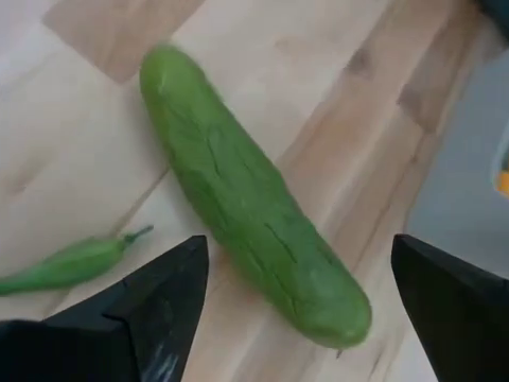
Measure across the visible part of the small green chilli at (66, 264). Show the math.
True span ≈ 1.7 cm
Endpoints: (60, 249), (75, 285)
Apparent span = √((75 - 60)² + (285 - 249)²) = 39 px
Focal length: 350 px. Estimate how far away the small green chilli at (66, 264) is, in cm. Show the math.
Distance = focal length × true span / apparent span = 350 × 1.7 / 39 = 15.3 cm
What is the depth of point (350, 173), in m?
0.216
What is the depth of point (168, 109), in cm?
14.7
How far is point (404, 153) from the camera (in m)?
0.236
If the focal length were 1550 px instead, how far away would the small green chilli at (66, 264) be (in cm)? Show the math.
Distance = focal length × true span / apparent span = 1550 × 1.7 / 39 = 67.6 cm
